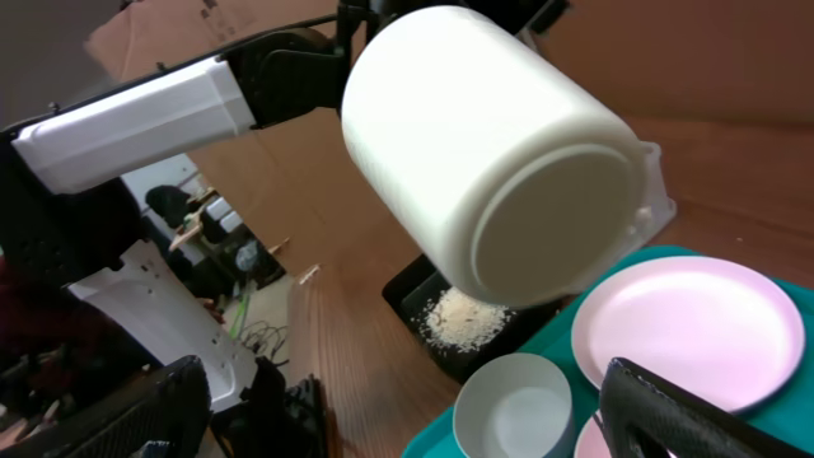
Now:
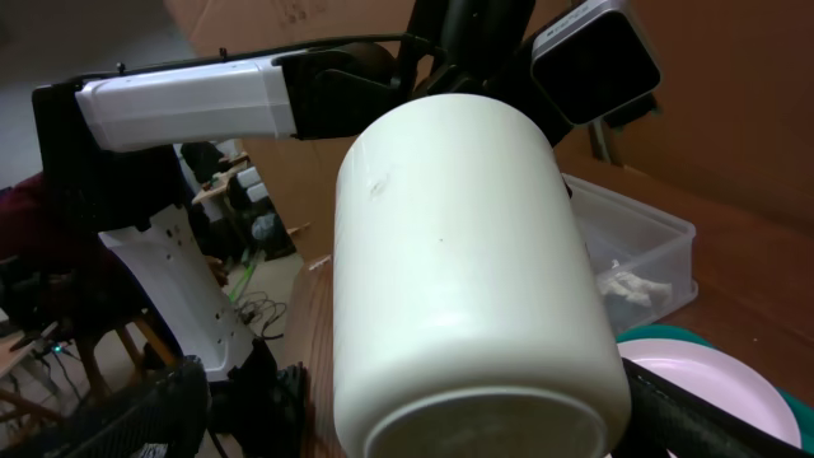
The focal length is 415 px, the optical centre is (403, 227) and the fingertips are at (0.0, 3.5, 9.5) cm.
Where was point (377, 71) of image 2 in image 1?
[319, 47]
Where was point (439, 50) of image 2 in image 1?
[372, 13]
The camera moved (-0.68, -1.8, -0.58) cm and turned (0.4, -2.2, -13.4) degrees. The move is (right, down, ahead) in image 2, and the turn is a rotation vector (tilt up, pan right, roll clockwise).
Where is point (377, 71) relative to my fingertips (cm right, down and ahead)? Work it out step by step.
In image 1: (319, 47)
Lens distortion: small
Without the rotation = (319, 47) rotated by (-0.4, 2.2, 13.4) degrees = (379, 39)
Shift in y = 39 - 71 = -32 px
Pixels from centre = 39 - 227 = -188 px
Depth = (focal length · move down - pixels from centre · move ahead) / shift = (415 · (-1.8) - (-188) · (-0.58)) / (-32) = (-747 - 109.04) / (-32) = -856.04 / (-32) = 26.8 cm
Right of the camera = (x - centre x) · depth / focal length = (377 - 403) · 26.8 / 415 = -1.7 cm
Down from the camera = (y - centre y) · depth / focal length = (71 - 227) · 26.8 / 415 = -10.1 cm
Offset = (right, down, depth) - fingertips = (-1.7, -10.1, 26.8) - (0.0, 3.5, 9.5) = (-1.7, -13.6, 17.3) cm
Between the fingers? no
